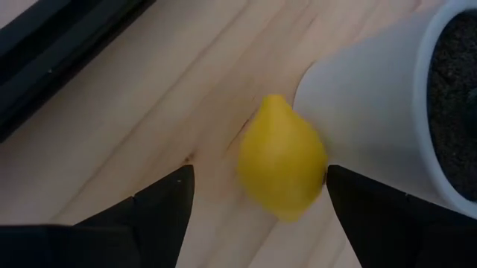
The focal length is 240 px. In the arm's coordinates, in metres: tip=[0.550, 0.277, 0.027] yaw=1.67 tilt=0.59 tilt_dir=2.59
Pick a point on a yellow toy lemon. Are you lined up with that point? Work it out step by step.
Yellow toy lemon: pixel (282, 158)
Where the gripper would land: (262, 178)
Gap right in the picture ≈ 0.008 m
Gap up in the picture ≈ 0.009 m
Picture right, in the arm's axes = (cos(yaw), sin(yaw)) = (cos(1.67), sin(1.67)) = (-0.099, 0.995)
Picture up, in the arm's axes = (-sin(yaw), cos(yaw)) = (-0.995, -0.099)
Move = gap right × picture right + gap up × picture up = 0.008 × (-0.099, 0.995) + 0.009 × (-0.995, -0.099) = (-0.010, 0.007) m
Goal = tip + move = (0.550, 0.277) + (-0.010, 0.007) = (0.540, 0.284) m
Length of the move = √((-0.010)² + 0.007²) = 0.012 m
Lined up (within 0.02 m)? 0.012 < 0.02, so yes
